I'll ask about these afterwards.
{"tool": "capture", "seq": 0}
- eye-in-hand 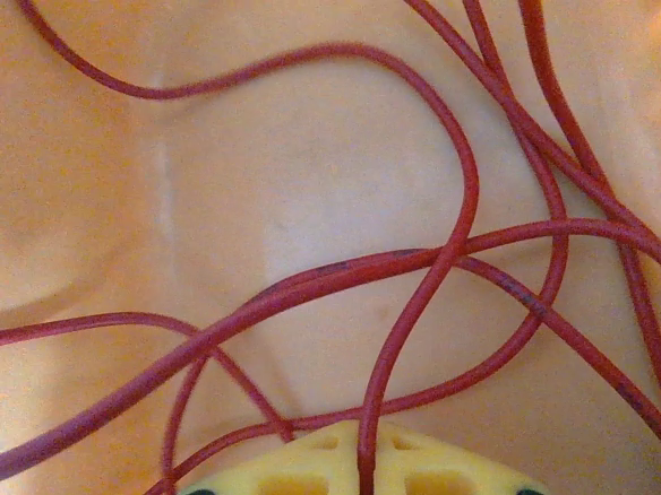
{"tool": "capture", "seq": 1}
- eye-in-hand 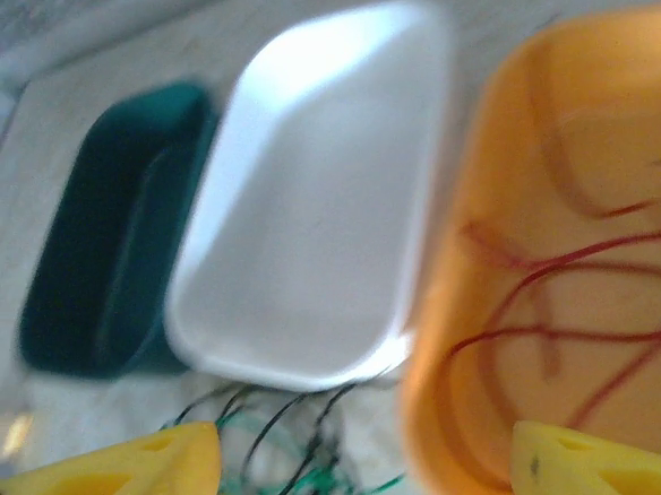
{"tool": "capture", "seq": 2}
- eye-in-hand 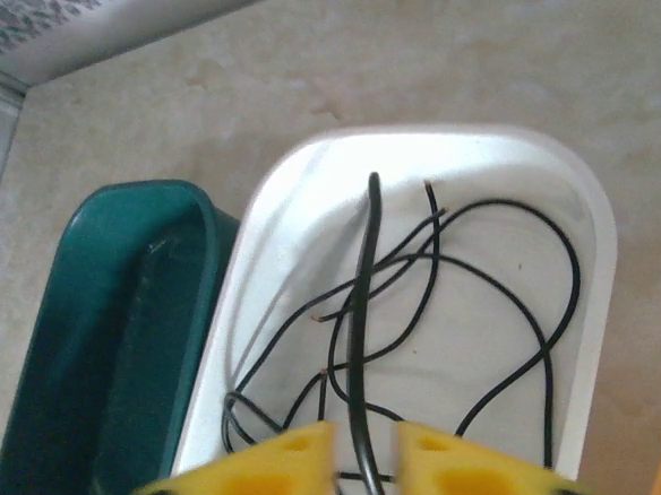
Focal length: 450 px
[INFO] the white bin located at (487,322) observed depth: 212 mm.
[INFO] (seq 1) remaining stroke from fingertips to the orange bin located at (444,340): 119 mm.
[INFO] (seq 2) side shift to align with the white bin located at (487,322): Right 59 mm.
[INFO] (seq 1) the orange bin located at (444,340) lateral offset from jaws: Right 41 mm.
